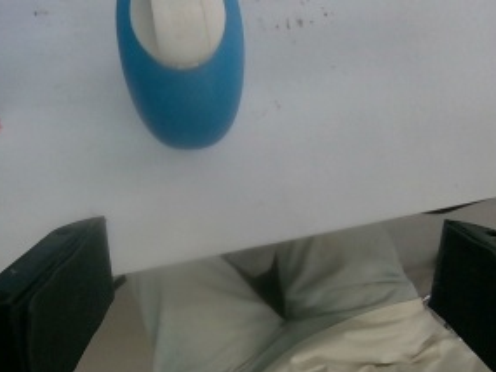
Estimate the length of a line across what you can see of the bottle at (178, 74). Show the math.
Real size ≈ 4.8 cm
Opposite edges: (124, 74), (242, 74)
Apparent size = 242 − 124 = 118 px
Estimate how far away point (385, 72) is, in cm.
32.5
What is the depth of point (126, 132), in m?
0.314
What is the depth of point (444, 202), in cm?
35.7
